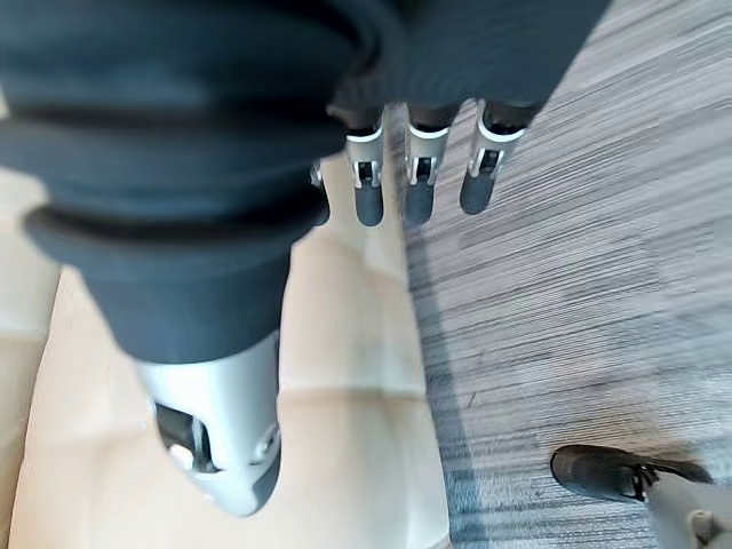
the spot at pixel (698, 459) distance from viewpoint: 479 millimeters
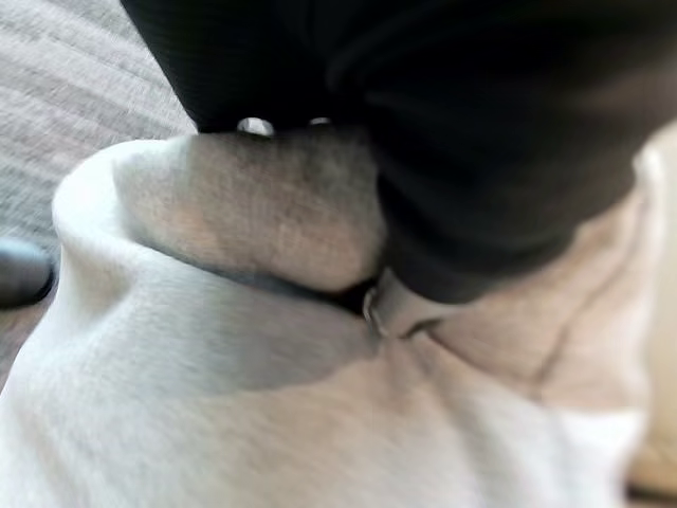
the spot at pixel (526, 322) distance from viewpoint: 90 millimeters
